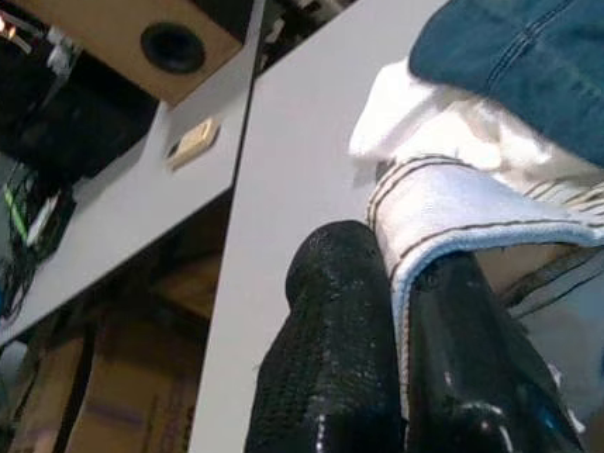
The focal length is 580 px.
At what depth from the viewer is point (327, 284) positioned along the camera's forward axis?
0.223ft

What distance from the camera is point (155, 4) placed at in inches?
35.05

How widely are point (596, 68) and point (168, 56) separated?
77.6 cm

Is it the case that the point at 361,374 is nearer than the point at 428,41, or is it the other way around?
the point at 361,374

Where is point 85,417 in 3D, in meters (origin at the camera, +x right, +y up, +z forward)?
(-0.410, -0.362, 1.116)

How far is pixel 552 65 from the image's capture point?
1.165 ft

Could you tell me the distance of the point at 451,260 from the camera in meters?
0.068

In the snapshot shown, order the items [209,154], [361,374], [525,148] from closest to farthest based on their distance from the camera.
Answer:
[361,374] → [525,148] → [209,154]

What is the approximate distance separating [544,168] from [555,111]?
0.133 ft

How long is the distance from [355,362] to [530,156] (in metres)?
0.363

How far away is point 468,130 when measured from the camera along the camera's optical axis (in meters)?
0.437

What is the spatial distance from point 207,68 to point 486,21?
640 mm

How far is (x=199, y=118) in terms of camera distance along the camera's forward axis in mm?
932

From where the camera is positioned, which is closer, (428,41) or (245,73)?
(428,41)

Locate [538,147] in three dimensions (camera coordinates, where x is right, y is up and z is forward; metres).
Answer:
(0.162, 0.054, 0.376)

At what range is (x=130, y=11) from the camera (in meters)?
0.904

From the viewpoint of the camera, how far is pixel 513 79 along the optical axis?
0.382m

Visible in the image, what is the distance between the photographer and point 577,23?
0.351m

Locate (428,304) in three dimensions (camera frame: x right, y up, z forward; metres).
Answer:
(0.014, -0.009, 0.064)

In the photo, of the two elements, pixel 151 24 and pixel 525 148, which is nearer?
pixel 525 148

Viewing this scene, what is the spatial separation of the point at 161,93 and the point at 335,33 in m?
0.412

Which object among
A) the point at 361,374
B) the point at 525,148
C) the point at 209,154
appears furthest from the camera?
the point at 209,154
